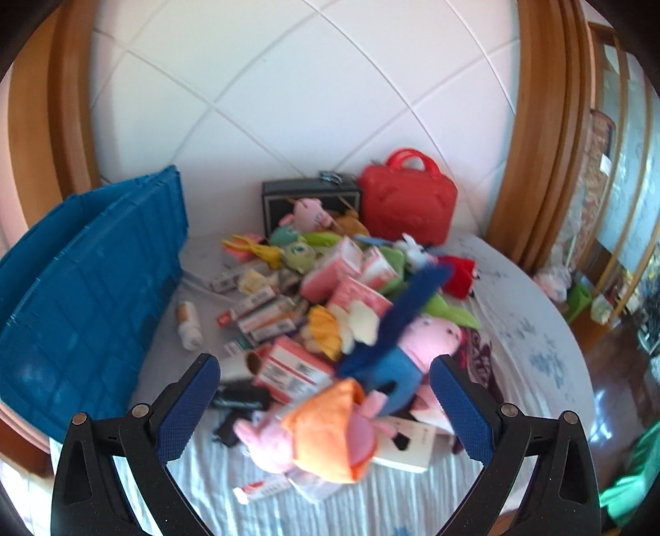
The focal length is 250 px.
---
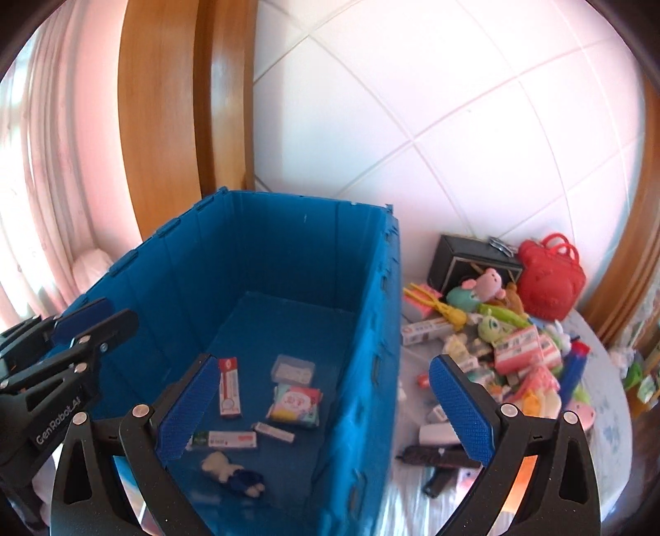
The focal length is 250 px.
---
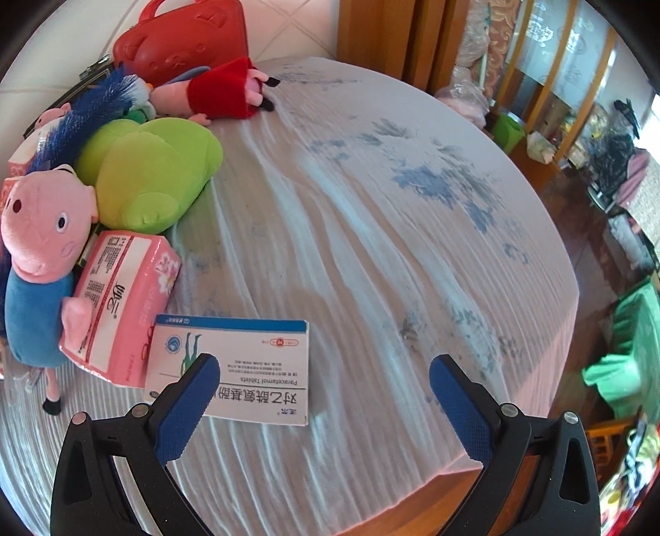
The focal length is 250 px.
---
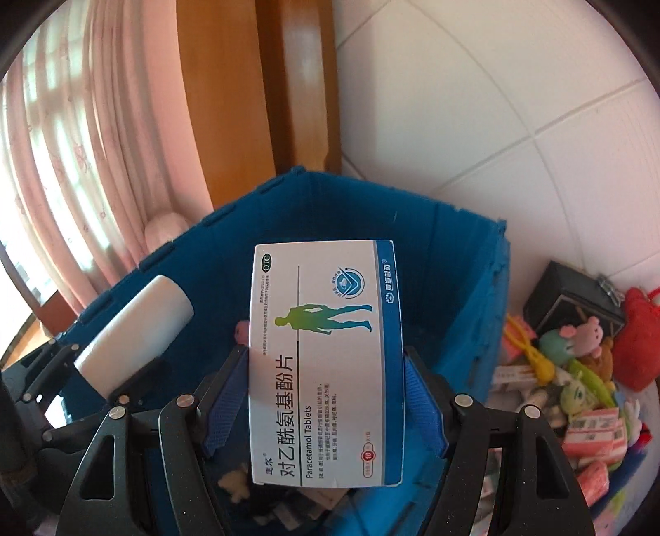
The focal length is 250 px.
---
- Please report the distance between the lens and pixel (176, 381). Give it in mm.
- Depth: 348 mm.
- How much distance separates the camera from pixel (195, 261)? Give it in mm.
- I'd say 346 mm.
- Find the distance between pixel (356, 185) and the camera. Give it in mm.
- The depth is 404 mm.
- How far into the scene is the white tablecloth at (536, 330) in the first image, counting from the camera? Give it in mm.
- The white tablecloth at (536, 330) in the first image sits about 493 mm away.
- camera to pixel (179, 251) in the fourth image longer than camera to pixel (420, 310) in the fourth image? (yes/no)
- No
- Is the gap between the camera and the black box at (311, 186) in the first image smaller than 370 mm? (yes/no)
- No
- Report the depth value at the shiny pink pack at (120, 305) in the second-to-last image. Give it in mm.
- Close to 138 mm.
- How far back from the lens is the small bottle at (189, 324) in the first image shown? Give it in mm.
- Maybe 458 mm.
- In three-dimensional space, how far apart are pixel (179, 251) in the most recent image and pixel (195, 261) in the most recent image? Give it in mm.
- ~32 mm
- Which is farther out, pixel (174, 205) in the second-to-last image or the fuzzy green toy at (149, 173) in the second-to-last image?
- Looks like pixel (174, 205) in the second-to-last image.
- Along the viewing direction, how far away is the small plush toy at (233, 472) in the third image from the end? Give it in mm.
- Close to 326 mm.
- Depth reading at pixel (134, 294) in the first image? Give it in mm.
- It's about 362 mm away.
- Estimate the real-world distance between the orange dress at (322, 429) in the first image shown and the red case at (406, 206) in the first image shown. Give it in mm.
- Roughly 637 mm in a straight line.
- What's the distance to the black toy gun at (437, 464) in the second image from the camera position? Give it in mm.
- I'd say 330 mm.
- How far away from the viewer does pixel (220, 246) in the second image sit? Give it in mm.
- Approximately 506 mm.
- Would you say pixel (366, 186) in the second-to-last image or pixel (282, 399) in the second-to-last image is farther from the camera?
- Pixel (366, 186) in the second-to-last image is the farther one.
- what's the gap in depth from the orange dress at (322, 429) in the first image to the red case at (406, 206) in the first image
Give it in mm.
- Depth difference is 442 mm.
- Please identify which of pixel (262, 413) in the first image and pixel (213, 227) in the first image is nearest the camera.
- Pixel (262, 413) in the first image is closer.
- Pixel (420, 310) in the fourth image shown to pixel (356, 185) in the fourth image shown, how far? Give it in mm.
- They're about 259 mm apart.
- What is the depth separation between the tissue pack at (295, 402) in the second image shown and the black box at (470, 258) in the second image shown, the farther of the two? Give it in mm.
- That's about 204 mm.
